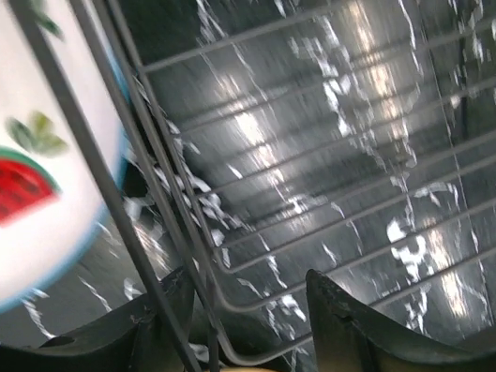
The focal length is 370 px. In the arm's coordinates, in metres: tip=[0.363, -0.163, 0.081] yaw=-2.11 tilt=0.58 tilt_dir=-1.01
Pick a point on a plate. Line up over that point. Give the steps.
Plate: pixel (29, 203)
Where the gripper would land: (220, 221)
Offset right in the image ≈ -0.093 m
Offset up in the image ≈ 0.019 m
Image right, in the arm's axes = (cos(yaw), sin(yaw)) = (cos(-2.11), sin(-2.11)) = (-0.513, -0.858)
Image up, in the arm's axes = (-sin(yaw), cos(yaw)) = (0.858, -0.513)
Move = offset right × image right + offset up × image up = -0.093 × (-0.513, -0.858) + 0.019 × (0.858, -0.513) = (0.064, 0.070) m
Goal = tip + move = (0.363, -0.163) + (0.064, 0.070) = (0.427, -0.093) m
Distance to move = √(0.064² + 0.070²) = 0.095 m
Already lined up (within 0.02 m)? 0.095 ≥ 0.02, so no
